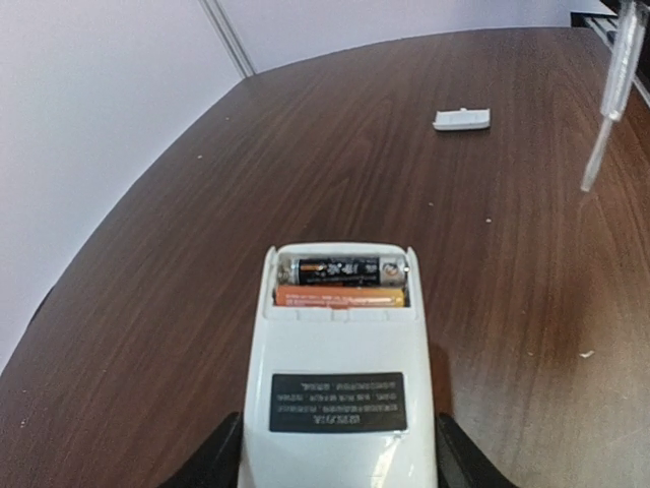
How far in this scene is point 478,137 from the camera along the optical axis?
0.253m

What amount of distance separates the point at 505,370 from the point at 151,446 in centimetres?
21.0

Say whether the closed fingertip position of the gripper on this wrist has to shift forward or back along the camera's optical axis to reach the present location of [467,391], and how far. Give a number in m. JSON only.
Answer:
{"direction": "forward", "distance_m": 0.046}

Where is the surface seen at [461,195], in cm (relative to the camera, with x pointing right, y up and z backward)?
(8.6, 3.9, -21.9)

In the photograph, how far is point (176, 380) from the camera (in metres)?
0.203

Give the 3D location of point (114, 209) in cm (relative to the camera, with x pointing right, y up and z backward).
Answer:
(-36.1, 7.3, -48.2)

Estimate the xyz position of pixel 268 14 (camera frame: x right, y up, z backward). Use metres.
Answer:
(-0.139, 0.511, -0.602)

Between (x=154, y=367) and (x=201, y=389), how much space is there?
55 millimetres

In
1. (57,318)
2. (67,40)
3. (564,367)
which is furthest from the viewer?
(67,40)

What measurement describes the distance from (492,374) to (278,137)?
13.43 inches

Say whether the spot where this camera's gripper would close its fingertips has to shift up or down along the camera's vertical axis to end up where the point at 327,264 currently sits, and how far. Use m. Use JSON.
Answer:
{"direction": "up", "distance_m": 0.049}

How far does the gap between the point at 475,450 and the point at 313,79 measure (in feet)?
1.770

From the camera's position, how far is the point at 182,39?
587mm

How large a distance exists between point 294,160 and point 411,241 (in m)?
0.175

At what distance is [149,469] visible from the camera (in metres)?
0.164

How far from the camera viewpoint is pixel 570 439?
0.346 ft

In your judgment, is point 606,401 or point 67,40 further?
point 67,40

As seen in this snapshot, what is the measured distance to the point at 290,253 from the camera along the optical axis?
12.3cm

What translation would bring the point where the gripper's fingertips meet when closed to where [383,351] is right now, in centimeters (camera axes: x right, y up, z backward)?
(1.3, 2.5, -0.2)

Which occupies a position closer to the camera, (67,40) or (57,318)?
(57,318)

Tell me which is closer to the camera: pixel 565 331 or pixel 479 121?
pixel 565 331

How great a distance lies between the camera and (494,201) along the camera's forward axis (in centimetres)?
20.5

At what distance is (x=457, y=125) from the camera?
26.4 centimetres

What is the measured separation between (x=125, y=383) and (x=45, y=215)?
0.397 meters

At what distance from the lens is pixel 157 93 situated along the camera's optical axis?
1.858 ft

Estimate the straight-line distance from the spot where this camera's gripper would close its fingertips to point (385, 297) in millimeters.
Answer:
46

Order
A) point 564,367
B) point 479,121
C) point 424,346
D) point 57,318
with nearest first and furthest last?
1. point 424,346
2. point 564,367
3. point 479,121
4. point 57,318
